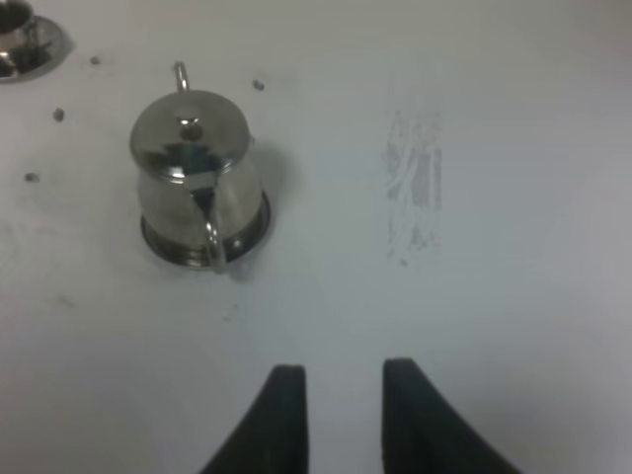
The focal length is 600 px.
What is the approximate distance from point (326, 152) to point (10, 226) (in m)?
0.242

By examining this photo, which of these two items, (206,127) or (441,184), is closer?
(206,127)

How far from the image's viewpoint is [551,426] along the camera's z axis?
366 mm

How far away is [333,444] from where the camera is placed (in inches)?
13.92

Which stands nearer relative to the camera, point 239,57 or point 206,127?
point 206,127

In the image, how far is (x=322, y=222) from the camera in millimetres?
448

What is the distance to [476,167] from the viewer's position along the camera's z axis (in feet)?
1.596

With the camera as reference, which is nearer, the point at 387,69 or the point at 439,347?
the point at 439,347

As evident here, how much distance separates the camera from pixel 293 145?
1.615ft

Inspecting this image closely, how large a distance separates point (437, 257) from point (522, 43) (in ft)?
0.890

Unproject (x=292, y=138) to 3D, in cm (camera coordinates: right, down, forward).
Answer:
(-2.1, -8.3, 49.7)

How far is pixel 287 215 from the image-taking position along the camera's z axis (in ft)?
1.478

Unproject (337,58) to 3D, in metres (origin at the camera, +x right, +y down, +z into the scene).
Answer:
(0.017, -0.166, 0.558)

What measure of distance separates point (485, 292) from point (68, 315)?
0.280 metres

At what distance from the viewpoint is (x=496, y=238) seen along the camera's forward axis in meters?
0.446

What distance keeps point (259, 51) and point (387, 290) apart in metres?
0.274

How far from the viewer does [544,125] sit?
517 millimetres

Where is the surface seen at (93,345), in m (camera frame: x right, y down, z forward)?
(-0.142, 0.067, 0.384)

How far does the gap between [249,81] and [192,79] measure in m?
0.051

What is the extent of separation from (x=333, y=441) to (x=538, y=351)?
0.148 meters

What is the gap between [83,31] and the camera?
567 millimetres
